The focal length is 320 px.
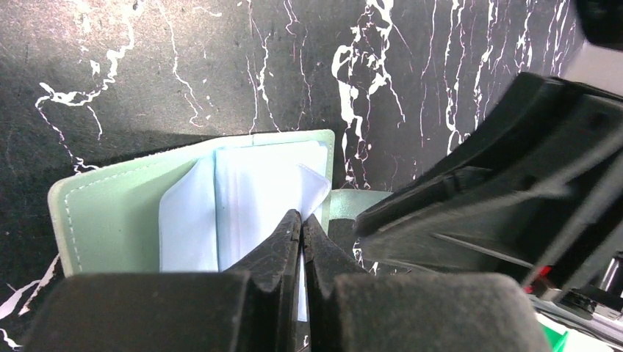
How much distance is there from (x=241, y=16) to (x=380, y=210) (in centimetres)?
11.9

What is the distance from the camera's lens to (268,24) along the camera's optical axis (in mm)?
160

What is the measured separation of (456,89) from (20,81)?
0.993 feet

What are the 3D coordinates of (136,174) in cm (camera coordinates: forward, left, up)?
(13.5, 7.3, 0.2)

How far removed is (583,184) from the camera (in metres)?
0.13

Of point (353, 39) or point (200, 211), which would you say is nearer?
point (200, 211)

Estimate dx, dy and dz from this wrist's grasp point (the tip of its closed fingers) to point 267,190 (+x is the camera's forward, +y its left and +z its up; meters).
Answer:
(0.014, 0.018, 0.012)

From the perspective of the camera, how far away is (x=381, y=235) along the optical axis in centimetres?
16.0

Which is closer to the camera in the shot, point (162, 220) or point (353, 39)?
point (162, 220)

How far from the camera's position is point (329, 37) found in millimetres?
185

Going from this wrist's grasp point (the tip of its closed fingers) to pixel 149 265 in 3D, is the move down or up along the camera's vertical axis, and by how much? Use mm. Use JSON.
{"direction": "down", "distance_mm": 23}

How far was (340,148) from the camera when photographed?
21.5 centimetres

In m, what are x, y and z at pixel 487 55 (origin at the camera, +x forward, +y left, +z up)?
(0.312, -0.180, 0.123)

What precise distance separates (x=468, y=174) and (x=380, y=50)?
106 mm

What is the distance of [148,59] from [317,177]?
0.318ft

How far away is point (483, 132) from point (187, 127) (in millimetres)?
148

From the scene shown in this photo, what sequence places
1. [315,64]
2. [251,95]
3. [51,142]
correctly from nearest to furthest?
1. [51,142]
2. [251,95]
3. [315,64]

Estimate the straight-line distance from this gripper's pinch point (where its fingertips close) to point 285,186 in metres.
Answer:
0.02

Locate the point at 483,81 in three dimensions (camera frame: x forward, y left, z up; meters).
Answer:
(0.318, -0.179, 0.099)

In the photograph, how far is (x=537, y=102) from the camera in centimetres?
14.7

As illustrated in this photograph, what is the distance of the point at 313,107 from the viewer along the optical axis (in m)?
0.19

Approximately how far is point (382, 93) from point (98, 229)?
0.622ft

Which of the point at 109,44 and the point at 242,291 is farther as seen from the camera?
the point at 109,44

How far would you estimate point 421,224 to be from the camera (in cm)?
15.4

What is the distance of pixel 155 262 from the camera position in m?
0.15

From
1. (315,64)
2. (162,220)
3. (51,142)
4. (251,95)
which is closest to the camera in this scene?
(51,142)

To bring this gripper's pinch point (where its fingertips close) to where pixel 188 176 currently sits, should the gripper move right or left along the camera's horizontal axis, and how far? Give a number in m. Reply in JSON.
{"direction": "left", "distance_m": 0.052}
